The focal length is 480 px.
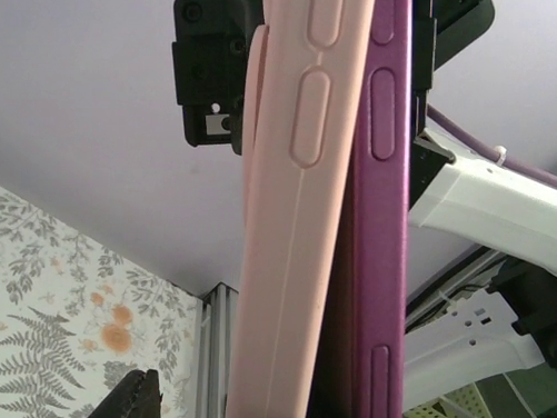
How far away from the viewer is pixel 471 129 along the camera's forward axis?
2.311ft

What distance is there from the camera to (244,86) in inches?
7.91

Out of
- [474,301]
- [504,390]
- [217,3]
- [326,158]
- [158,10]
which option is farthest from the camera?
[504,390]

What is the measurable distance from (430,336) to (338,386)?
0.424 metres

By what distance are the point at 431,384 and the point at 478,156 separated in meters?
0.219

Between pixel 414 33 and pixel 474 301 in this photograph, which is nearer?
pixel 414 33

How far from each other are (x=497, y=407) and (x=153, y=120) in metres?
0.852

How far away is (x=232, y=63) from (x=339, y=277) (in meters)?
0.145

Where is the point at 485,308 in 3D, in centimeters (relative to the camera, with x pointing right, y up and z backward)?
(18.4, -9.0, -46.0)

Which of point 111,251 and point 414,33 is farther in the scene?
point 111,251

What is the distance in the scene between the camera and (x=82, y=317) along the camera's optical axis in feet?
1.788

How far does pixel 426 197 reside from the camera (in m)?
0.325

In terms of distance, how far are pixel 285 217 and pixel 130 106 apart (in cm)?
61.7

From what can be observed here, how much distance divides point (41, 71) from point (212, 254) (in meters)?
0.365

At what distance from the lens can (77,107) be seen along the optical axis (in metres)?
0.620

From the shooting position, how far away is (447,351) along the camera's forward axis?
1.480 feet

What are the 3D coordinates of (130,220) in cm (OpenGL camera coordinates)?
(-22.5, -1.8, -70.7)

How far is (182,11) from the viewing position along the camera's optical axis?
0.187 metres

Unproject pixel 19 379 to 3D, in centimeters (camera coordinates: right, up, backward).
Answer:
(-25.2, -16.7, -43.3)

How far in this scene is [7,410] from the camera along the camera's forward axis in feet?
1.326

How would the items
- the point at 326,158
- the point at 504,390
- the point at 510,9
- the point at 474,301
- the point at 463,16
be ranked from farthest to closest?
the point at 504,390 → the point at 510,9 → the point at 474,301 → the point at 463,16 → the point at 326,158

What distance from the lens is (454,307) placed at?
1.561ft

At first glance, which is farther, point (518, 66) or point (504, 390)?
point (504, 390)
